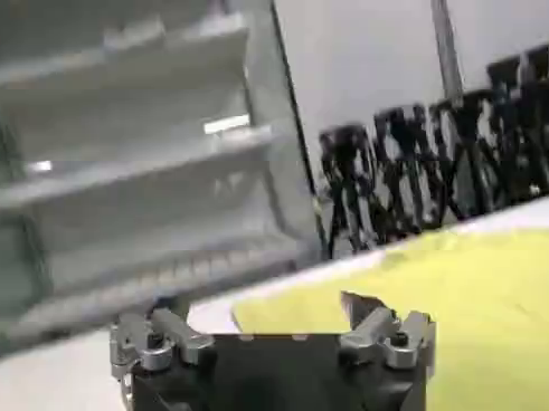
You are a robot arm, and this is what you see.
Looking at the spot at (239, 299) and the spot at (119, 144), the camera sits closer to the spot at (239, 299).
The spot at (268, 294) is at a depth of 594 millimeters.
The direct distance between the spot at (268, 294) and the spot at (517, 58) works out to 1874 millimeters.
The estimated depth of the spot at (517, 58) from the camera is 1827 millimeters.
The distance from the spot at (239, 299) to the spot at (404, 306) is 255 millimeters.
